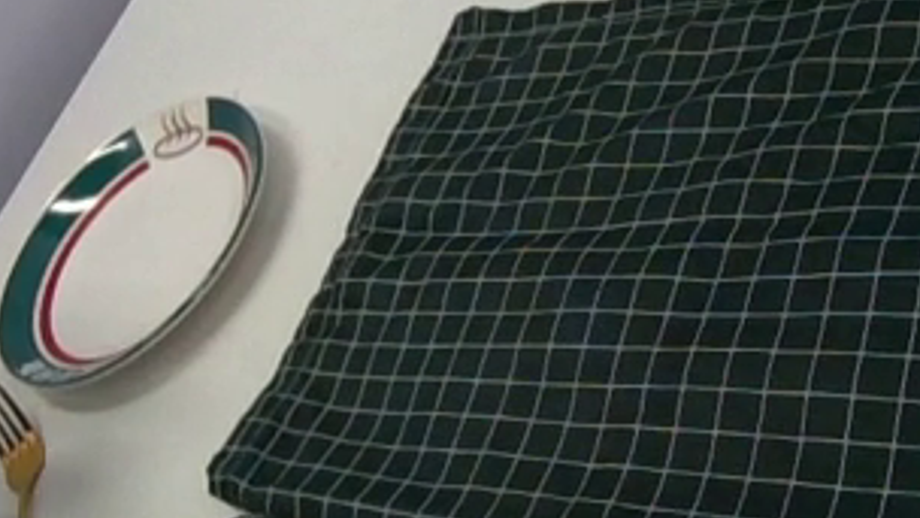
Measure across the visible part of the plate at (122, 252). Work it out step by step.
Physical size ≈ 19.9 cm
Edges: (6, 367), (252, 120)
Apparent size = √((252 − 6)² + (367 − 120)²) = 349 px
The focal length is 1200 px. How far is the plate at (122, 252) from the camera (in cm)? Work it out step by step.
Distance from the camera = focal length × physical size / apparent size = 1200 × 19.9 / 349 = 68.4 cm
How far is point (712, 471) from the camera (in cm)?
43.6
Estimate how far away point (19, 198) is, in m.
0.810
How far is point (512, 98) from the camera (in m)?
0.610
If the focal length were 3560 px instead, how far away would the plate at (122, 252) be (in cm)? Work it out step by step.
Distance from the camera = focal length × physical size / apparent size = 3560 × 19.9 / 349 = 203.0 cm
